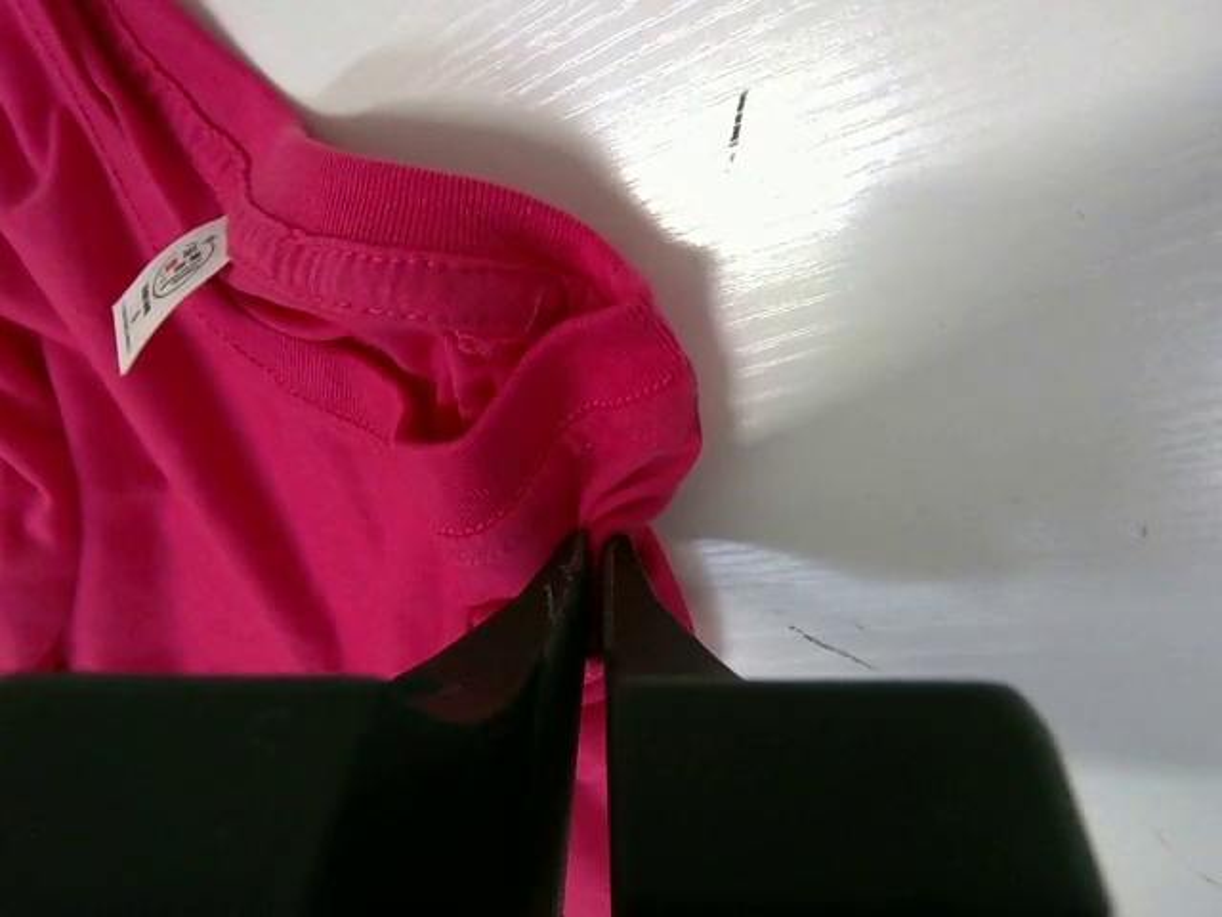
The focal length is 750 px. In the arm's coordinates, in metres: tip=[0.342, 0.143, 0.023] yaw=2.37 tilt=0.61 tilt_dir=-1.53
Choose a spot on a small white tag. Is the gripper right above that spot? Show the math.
Small white tag: pixel (197, 256)
Spot straight below the gripper: (620, 527)
Error right in the image: about -0.089 m
Error up in the image: about 0.051 m
Image right, in the arm's axes = (cos(yaw), sin(yaw)) = (cos(2.37), sin(2.37)) = (-0.717, 0.697)
Image up, in the arm's axes = (-sin(yaw), cos(yaw)) = (-0.697, -0.717)
Move = error right * image right + error up * image up = -0.089 * (-0.717, 0.697) + 0.051 * (-0.697, -0.717) = (0.028, -0.099) m
Target = tip + move = (0.342, 0.143) + (0.028, -0.099) = (0.370, 0.044) m
Distance to move = sqrt(0.028^2 + (-0.099)^2) = 0.103 m
Lined up (within 0.02 m)? 0.103 >= 0.02, so no
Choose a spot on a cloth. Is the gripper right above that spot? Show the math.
Cloth: pixel (426, 381)
Spot straight below the gripper: (620, 527)
Error right in the image: about -0.039 m
Error up in the image: about 0.029 m
Image right, in the arm's axes = (cos(yaw), sin(yaw)) = (cos(2.37), sin(2.37)) = (-0.717, 0.697)
Image up, in the arm's axes = (-sin(yaw), cos(yaw)) = (-0.697, -0.717)
Move = error right * image right + error up * image up = -0.039 * (-0.717, 0.697) + 0.029 * (-0.697, -0.717) = (0.008, -0.048) m
Target = tip + move = (0.342, 0.143) + (0.008, -0.048) = (0.350, 0.095) m
Distance to move = sqrt(0.008^2 + (-0.048)^2) = 0.049 m
Lined up (within 0.02 m)? 0.049 >= 0.02, so no
